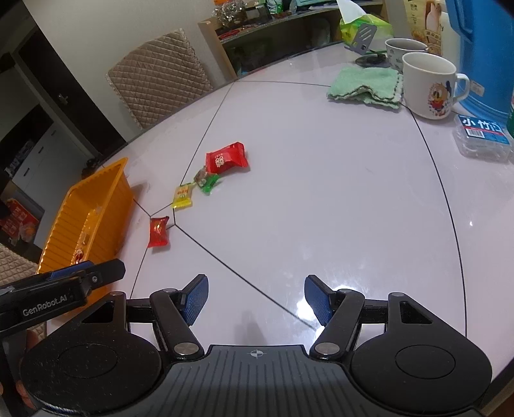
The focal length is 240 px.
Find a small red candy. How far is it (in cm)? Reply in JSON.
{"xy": [218, 161], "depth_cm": 32.7}
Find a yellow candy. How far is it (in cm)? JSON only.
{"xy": [182, 200], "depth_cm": 33.4}
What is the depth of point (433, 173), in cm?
22.6
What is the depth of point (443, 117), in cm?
24.7
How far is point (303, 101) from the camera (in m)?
0.387
